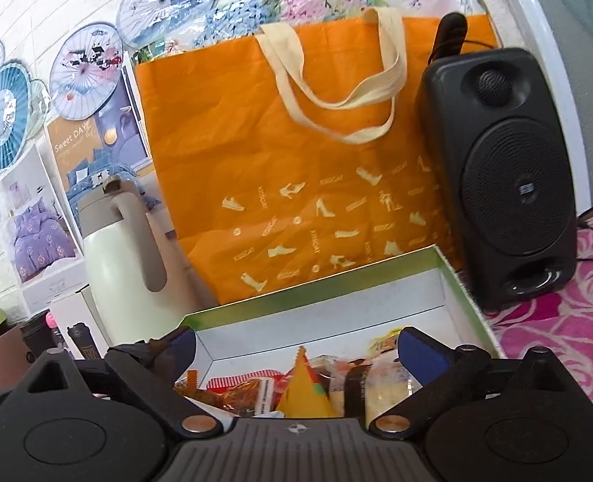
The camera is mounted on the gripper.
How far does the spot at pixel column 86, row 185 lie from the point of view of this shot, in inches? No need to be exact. 17 inches.
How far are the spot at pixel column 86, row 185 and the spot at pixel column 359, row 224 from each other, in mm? 410 millimeters.
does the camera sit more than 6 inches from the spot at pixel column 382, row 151 Yes.
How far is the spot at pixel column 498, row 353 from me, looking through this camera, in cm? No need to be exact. 14 centimeters.
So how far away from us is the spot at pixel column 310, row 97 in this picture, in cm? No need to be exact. 27 centimeters.
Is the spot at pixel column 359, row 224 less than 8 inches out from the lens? No.
